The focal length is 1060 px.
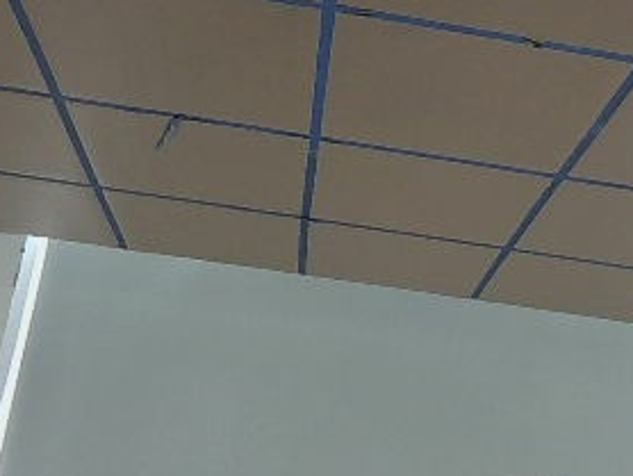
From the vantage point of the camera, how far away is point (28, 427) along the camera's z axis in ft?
6.00

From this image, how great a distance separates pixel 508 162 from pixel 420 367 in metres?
0.87

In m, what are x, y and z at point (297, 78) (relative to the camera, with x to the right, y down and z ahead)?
(-0.016, -0.133, 0.890)

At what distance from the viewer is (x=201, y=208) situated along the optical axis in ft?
4.11

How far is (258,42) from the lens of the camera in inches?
33.04

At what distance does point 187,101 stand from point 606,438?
1120 mm

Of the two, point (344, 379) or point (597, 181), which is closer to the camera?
point (597, 181)

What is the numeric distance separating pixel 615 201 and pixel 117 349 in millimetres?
1053

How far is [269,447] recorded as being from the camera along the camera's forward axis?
1.79 metres

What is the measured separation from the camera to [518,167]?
999 millimetres

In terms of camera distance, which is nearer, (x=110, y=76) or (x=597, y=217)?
(x=110, y=76)

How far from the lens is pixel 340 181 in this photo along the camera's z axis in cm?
110.0

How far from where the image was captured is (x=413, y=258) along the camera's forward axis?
1.32m

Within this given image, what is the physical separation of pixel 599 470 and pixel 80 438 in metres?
0.88

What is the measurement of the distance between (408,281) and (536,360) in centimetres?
49.6

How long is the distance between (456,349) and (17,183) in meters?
0.84

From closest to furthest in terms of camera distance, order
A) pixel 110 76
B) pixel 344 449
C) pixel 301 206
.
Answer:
1. pixel 110 76
2. pixel 301 206
3. pixel 344 449

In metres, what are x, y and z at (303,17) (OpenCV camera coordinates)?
(-0.009, -0.164, 0.793)

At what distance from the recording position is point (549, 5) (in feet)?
2.38

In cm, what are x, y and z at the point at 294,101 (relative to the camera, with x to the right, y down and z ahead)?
(-1.8, -11.9, 93.4)

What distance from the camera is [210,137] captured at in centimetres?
104.4

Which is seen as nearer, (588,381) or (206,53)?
(206,53)

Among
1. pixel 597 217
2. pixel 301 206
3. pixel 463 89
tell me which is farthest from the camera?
pixel 301 206
